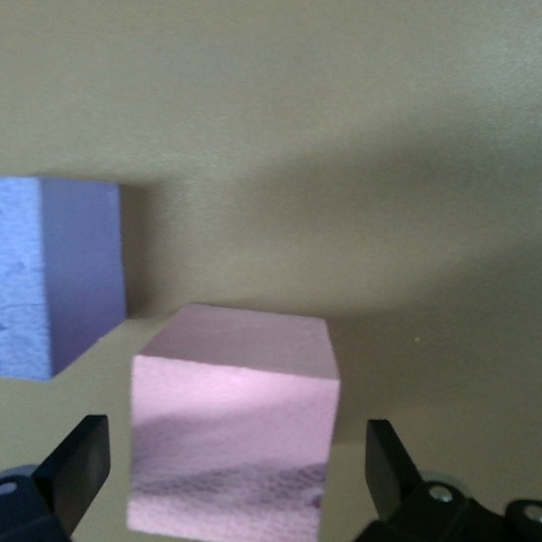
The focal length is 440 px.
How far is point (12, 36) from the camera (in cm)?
17.3
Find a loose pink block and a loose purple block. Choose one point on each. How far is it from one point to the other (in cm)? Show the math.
Loose pink block: pixel (234, 407), depth ~ 12.6 cm
Loose purple block: pixel (1, 272), depth ~ 12.6 cm
Difference across the image ~ 7.8 cm
Depth difference = 12.6 - 12.6 = 0.0 cm
Straight-line distance = sqrt(difference across the image**2 + depth difference**2) = sqrt(7.8**2 + 0.0**2) = 7.8 cm
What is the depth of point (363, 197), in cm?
17.3
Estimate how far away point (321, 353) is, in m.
0.142
